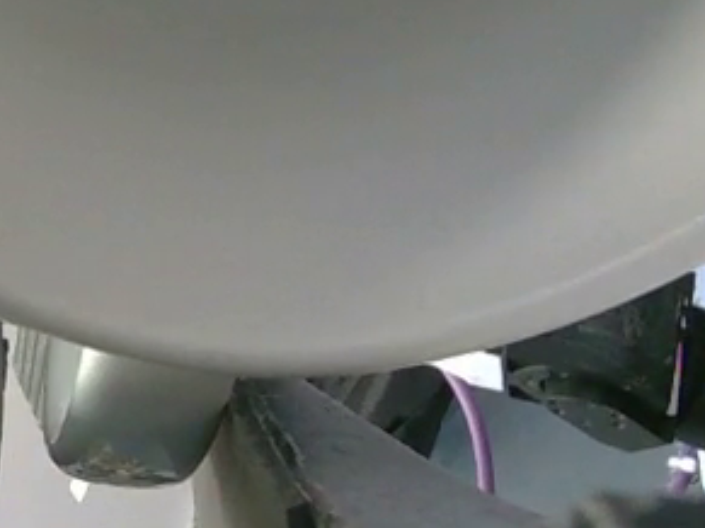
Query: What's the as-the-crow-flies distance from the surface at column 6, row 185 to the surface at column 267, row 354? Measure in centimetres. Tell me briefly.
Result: Just about 2.6 centimeters.
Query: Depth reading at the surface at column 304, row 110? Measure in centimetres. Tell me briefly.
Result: Estimated at 10.4 centimeters.
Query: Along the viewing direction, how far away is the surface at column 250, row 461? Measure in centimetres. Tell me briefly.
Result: Roughly 9.0 centimeters.
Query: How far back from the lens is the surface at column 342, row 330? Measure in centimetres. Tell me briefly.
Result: Roughly 9.0 centimeters.
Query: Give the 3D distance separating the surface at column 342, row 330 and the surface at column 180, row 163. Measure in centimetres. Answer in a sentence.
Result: That's roughly 2.2 centimeters.
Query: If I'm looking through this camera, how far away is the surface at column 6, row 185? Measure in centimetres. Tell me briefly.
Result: 8.2 centimeters from the camera.
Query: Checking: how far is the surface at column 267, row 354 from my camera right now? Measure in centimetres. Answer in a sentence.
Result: That's 8.8 centimeters.
